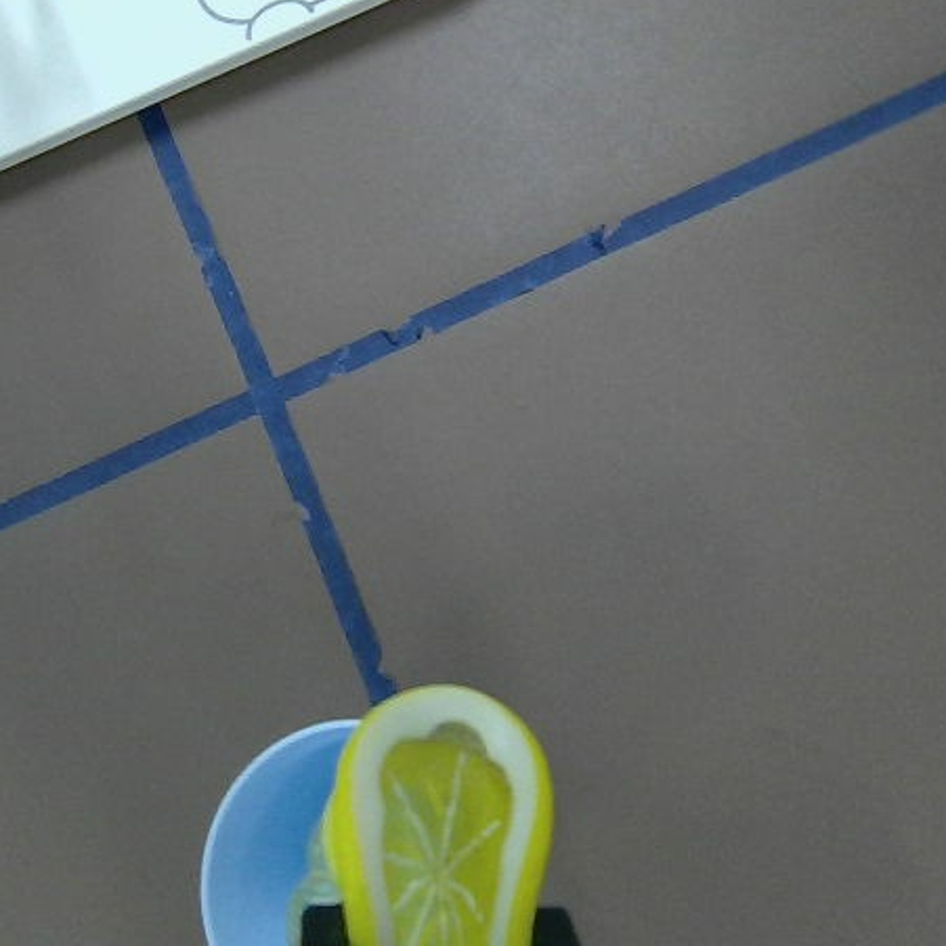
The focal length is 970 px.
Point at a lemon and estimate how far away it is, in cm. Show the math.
Position in the image: (439, 819)
Edges: (326, 815), (550, 815)
Apparent size = 550 − 326 = 224 px
Actual size ≈ 3.5 cm
Depth = focal length × actual size ÷ apparent size = 970 × 3.5 ÷ 224 = 15.2 cm
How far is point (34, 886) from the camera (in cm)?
32.5
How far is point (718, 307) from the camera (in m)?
0.324
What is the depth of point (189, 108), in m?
0.381
